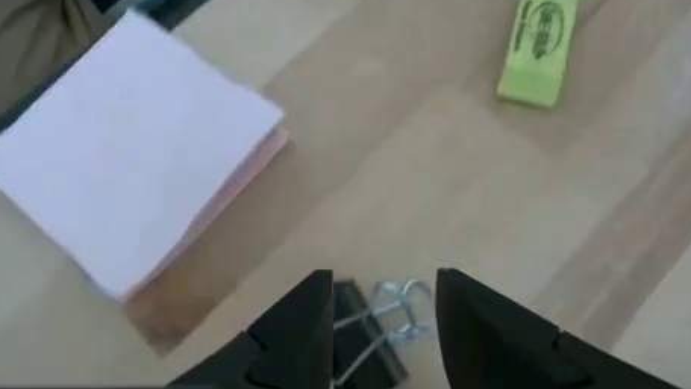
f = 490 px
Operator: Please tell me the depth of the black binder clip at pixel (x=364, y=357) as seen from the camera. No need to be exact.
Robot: I'd estimate 6 in.
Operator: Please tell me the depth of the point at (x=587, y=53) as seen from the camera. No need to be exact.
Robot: I'd estimate 7 in.
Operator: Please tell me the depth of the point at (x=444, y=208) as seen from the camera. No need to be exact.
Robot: I'd estimate 6 in.
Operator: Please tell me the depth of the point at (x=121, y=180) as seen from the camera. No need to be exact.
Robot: I'd estimate 6 in.
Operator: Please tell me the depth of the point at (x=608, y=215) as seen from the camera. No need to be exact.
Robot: I'd estimate 6 in.
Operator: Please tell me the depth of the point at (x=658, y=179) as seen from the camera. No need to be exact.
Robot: I'd estimate 6 in.
